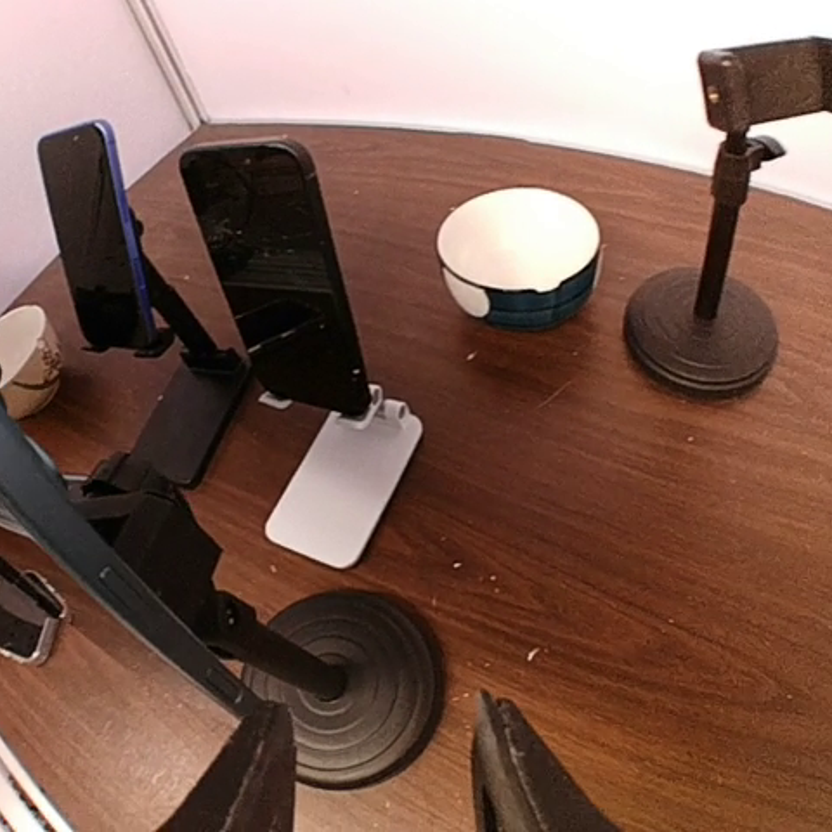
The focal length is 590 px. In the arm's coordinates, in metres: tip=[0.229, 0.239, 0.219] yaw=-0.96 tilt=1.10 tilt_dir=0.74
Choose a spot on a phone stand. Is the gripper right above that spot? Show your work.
Phone stand: at (331, 507)
Going straight down, the gripper lands at: (488, 773)
Offset right in the image ≈ -0.080 m
Offset up in the image ≈ 0.162 m
Image right, in the arm's axes = (cos(yaw), sin(yaw)) = (cos(-0.96), sin(-0.96)) = (0.574, -0.819)
Image up, in the arm's axes = (-sin(yaw), cos(yaw)) = (0.819, 0.574)
Move = offset right × image right + offset up × image up = -0.080 × (0.574, -0.819) + 0.162 × (0.819, 0.574) = (0.087, 0.159) m
Goal = tip + move = (0.229, 0.239) + (0.087, 0.159) = (0.316, 0.398) m
Length of the move = √(0.087² + 0.159²) = 0.181 m
Lined up (within 0.02 m)? 0.181 ≥ 0.02, so no
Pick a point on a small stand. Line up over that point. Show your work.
Small stand: at (184, 429)
Going straight down, the gripper lands at: (488, 773)
Offset right in the image ≈ -0.199 m
Offset up in the image ≈ 0.243 m
Image right, in the arm's axes = (cos(yaw), sin(yaw)) = (cos(-0.96), sin(-0.96)) = (0.574, -0.819)
Image up, in the arm's axes = (-sin(yaw), cos(yaw)) = (0.819, 0.574)
Move = offset right × image right + offset up × image up = -0.199 × (0.574, -0.819) + 0.243 × (0.819, 0.574) = (0.085, 0.302) m
Goal = tip + move = (0.229, 0.239) + (0.085, 0.302) = (0.314, 0.541) m
Length of the move = √(0.085² + 0.302²) = 0.314 m
Lined up before the move (within 0.02 m)? 0.314 ≥ 0.02, so no
